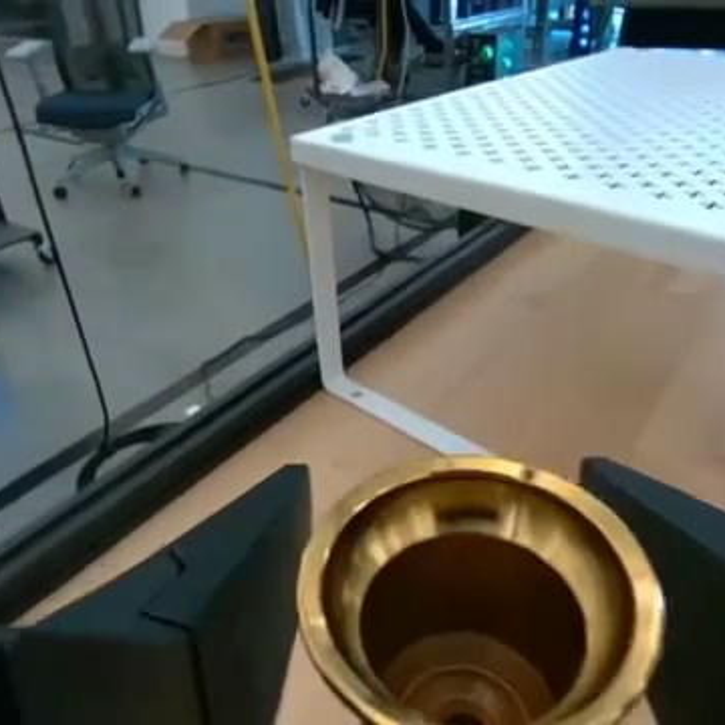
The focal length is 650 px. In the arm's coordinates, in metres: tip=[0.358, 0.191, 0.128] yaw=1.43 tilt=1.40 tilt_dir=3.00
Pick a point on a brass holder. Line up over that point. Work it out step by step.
Brass holder: at (484, 607)
Going straight down, the gripper lands: below the picture
Gap right in the picture ≈ 0.005 m
Gap up in the picture ≈ -0.022 m (measured in the arm's xy plane; from this camera angle, the point appears above the landing spot)
Picture right, in the arm's axes = (cos(yaw), sin(yaw)) = (cos(1.43), sin(1.43)) = (0.140, 0.990)
Picture up, in the arm's axes = (-sin(yaw), cos(yaw)) = (-0.990, 0.140)
Move = gap right × picture right + gap up × picture up = 0.005 × (0.140, 0.990) + (-0.022) × (-0.990, 0.140) = (0.022, 0.002) m
New position = tip + move = (0.358, 0.191) + (0.022, 0.002) = (0.380, 0.193) m
Distance to move = √(0.022² + 0.002²) = 0.022 m
Lined up before moving (within 0.02 m)? 0.022 ≥ 0.02, so no
